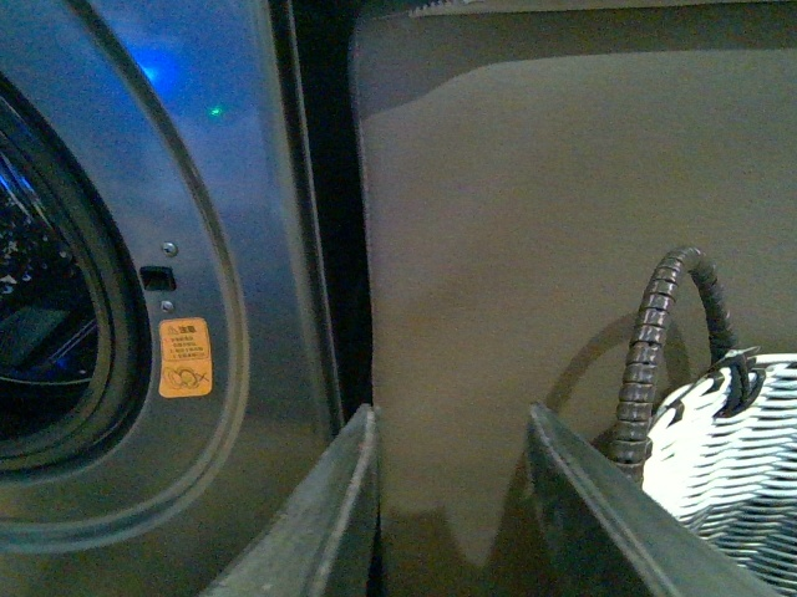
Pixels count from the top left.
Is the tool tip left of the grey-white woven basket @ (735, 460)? yes
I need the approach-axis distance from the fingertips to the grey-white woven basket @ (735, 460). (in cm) 13.5 centimeters
